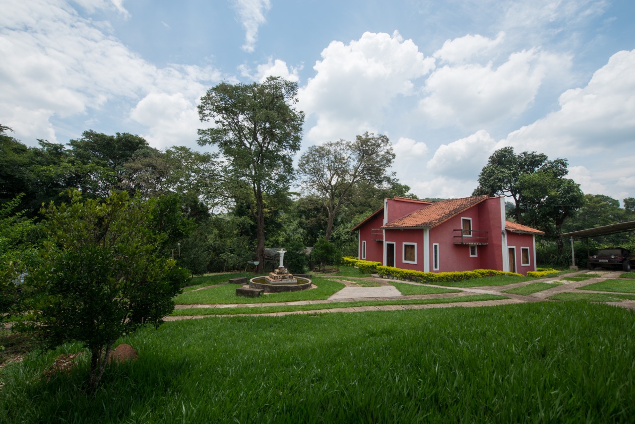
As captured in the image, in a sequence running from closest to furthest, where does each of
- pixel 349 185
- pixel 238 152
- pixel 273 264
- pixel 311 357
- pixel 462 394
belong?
pixel 462 394, pixel 311 357, pixel 238 152, pixel 273 264, pixel 349 185

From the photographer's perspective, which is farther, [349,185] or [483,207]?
[349,185]

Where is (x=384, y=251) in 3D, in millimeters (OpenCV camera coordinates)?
(5095, 3012, 20172)

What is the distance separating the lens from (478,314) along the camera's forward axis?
5.33 m

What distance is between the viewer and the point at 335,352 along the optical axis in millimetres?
3465

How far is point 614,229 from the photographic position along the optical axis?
58.8 ft

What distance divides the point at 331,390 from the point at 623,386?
6.83 feet

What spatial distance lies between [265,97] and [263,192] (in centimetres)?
708

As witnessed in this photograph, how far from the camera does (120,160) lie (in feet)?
98.0

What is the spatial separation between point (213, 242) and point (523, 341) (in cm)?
2296

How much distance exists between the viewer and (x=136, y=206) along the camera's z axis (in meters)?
3.34

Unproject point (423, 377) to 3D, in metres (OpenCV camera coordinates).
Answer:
(0.99, 1.53, 2.45)

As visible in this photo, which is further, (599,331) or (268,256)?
(268,256)

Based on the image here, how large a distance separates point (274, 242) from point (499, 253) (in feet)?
63.7

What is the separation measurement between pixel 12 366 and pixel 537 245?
35489 millimetres

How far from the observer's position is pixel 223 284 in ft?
49.6

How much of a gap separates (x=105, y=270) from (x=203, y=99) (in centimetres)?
1922

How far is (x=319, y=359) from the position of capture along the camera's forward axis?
321 centimetres

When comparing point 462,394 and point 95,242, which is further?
point 95,242

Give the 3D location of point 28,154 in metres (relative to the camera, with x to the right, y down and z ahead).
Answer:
(-26.27, -5.24, 23.97)

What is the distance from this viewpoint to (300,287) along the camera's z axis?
12.7 metres

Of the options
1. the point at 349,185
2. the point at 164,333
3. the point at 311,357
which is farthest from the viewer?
the point at 349,185

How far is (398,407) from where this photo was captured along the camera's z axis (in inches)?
75.4
